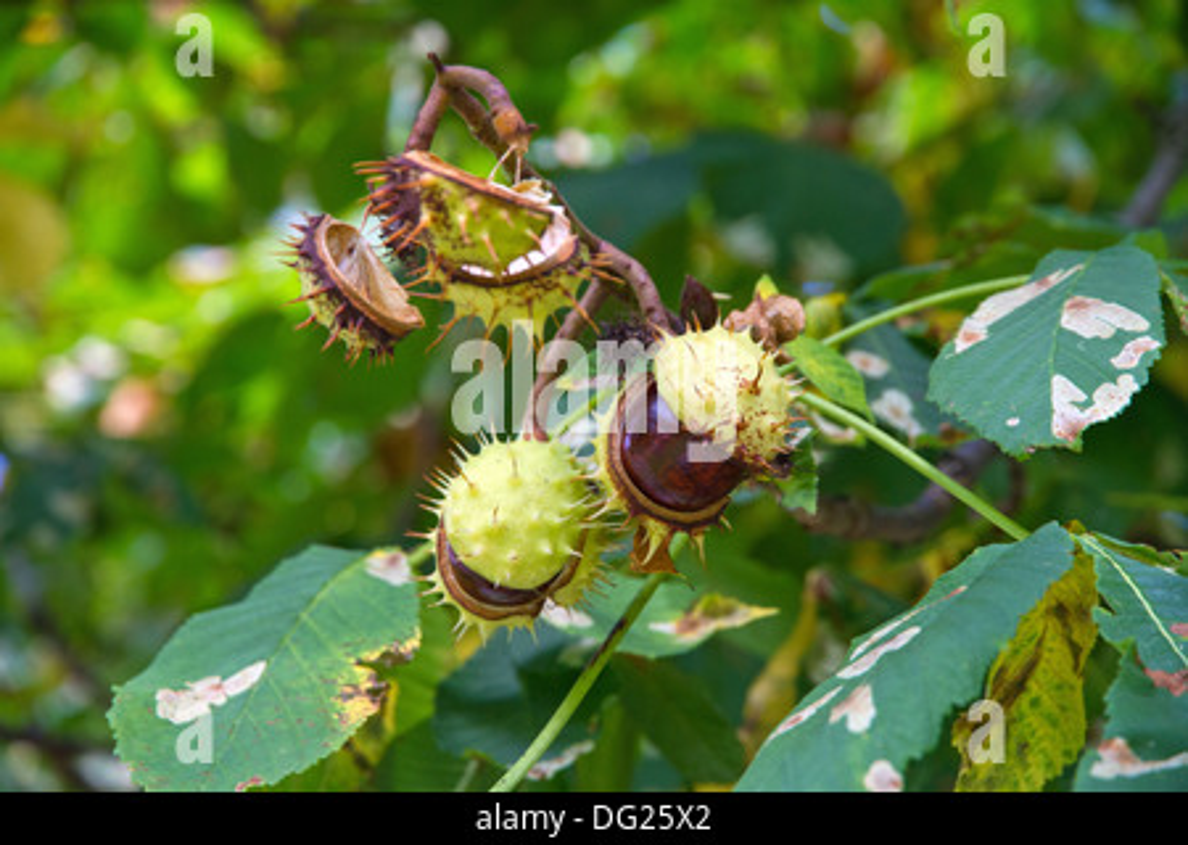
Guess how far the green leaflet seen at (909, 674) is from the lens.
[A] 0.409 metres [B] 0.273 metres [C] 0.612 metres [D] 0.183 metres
A

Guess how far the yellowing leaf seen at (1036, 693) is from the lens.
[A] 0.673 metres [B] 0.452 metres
B

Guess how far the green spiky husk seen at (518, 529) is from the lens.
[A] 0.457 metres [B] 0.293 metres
A

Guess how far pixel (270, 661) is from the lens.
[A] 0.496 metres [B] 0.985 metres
A

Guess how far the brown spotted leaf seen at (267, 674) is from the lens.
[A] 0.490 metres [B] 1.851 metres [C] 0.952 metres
A

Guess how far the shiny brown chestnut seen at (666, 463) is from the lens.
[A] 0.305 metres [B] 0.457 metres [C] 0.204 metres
B

